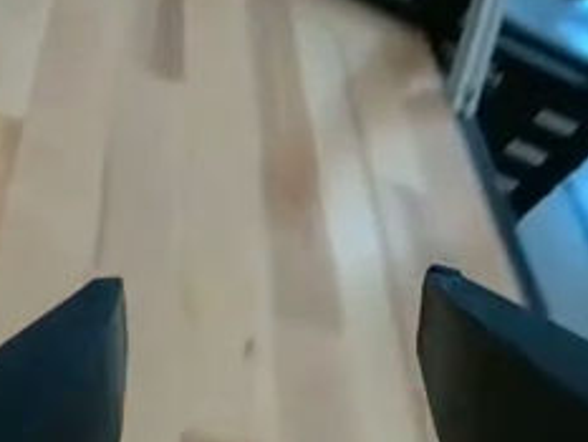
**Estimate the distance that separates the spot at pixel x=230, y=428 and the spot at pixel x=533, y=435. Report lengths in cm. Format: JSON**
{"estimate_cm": 27.9}

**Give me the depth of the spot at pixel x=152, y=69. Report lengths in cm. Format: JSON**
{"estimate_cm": 48.5}

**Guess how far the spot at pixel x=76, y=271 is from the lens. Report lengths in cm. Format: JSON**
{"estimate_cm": 35.3}

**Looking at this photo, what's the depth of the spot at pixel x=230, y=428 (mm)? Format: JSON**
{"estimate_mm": 347}

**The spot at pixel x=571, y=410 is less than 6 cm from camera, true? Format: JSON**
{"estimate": false}

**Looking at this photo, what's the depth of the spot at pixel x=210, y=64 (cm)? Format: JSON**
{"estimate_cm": 52.2}

